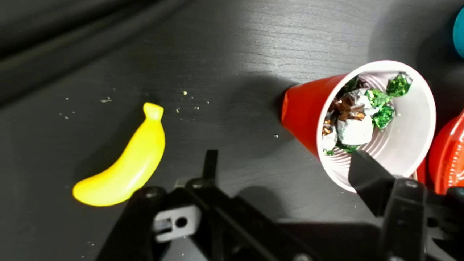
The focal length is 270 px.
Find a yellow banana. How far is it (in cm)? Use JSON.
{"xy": [126, 163], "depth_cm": 21.0}
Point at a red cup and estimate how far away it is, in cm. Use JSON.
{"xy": [308, 112], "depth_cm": 16.1}
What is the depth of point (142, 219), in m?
0.094
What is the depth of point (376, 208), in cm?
13.3
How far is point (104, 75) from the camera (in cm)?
21.4
